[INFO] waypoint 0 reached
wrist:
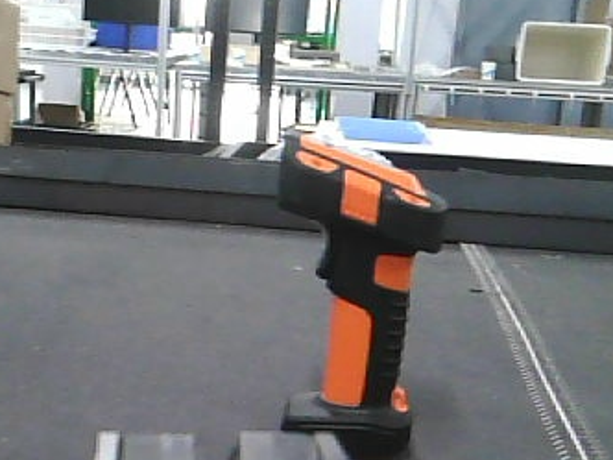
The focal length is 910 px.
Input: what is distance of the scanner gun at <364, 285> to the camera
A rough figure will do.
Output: From the viewpoint of this photo, the scanner gun at <364, 285> is 0.48 m away.
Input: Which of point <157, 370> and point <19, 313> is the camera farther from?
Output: Between point <157, 370> and point <19, 313>, the one lying at greater depth is point <19, 313>.
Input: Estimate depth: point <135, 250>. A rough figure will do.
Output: The range from the camera to point <135, 250> is 0.96 m.
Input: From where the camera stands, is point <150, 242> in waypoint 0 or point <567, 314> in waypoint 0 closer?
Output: Out of point <150, 242> in waypoint 0 and point <567, 314> in waypoint 0, closest to the camera is point <567, 314> in waypoint 0.
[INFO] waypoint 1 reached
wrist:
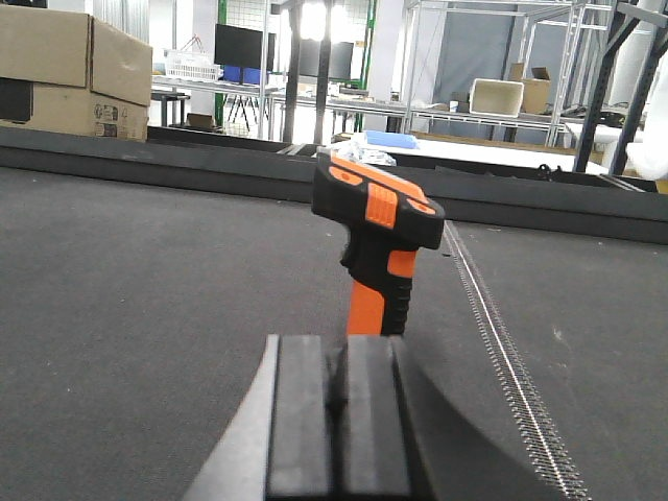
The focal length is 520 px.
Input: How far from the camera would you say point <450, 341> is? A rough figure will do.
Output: The estimated depth of point <450, 341> from the camera is 0.51 m.
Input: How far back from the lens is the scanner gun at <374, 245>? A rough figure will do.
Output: The distance from the camera to the scanner gun at <374, 245> comes out to 0.37 m.
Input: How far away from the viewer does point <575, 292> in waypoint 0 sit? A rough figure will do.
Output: Point <575, 292> in waypoint 0 has a depth from the camera of 0.91 m.
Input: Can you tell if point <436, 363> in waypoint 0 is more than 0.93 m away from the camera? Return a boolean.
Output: false
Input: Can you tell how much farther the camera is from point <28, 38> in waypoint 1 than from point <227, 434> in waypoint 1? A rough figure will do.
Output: The extra depth of point <28, 38> in waypoint 1 over point <227, 434> in waypoint 1 is 0.87 m.
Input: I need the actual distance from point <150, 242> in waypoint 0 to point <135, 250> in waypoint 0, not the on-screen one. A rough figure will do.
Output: From point <150, 242> in waypoint 0 to point <135, 250> in waypoint 0 it is 0.03 m.
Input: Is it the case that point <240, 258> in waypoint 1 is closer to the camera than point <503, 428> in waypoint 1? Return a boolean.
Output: false
